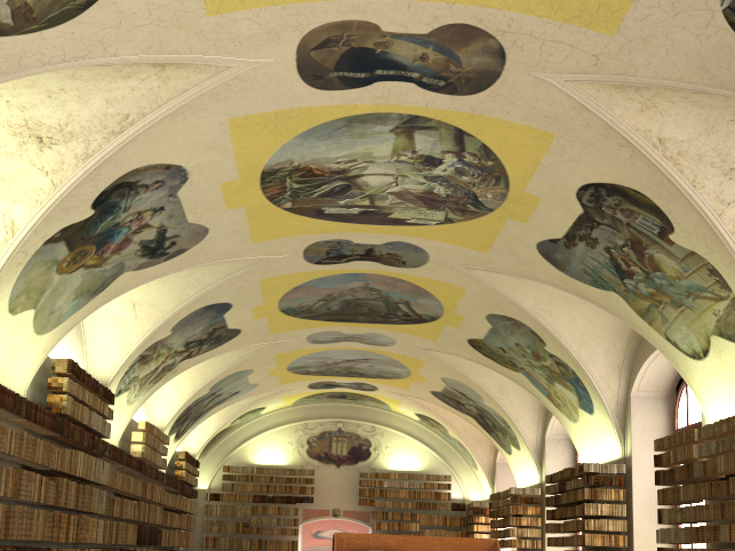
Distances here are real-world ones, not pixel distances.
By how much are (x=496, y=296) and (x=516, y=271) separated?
1.90 metres

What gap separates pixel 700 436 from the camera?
1471 centimetres

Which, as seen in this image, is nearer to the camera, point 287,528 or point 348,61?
point 348,61

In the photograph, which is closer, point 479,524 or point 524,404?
point 524,404

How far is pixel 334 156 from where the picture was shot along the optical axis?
14.8 meters

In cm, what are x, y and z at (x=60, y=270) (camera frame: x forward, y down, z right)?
(1468, -7, -448)

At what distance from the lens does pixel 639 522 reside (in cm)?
2029

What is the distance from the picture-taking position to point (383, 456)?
125ft

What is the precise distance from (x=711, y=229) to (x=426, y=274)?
7935mm

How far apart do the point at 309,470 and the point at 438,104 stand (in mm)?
25723

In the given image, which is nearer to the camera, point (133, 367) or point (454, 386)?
point (133, 367)

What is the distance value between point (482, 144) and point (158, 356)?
35.7ft

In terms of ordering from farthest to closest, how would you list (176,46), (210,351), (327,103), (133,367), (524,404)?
(524,404), (210,351), (133,367), (327,103), (176,46)

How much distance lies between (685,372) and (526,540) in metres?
12.4

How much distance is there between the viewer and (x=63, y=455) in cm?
1638

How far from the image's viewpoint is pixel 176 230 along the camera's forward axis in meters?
16.2

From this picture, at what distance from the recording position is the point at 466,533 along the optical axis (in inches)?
1472

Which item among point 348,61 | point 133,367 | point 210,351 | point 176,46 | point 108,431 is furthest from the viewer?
point 210,351

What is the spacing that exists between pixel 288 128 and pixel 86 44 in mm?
3913

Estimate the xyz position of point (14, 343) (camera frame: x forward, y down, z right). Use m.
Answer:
(14.84, 1.01, -5.23)

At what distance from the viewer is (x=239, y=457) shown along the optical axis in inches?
1486

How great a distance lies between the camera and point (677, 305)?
51.3 ft

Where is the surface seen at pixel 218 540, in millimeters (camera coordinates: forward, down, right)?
(36084, 9577, -5379)
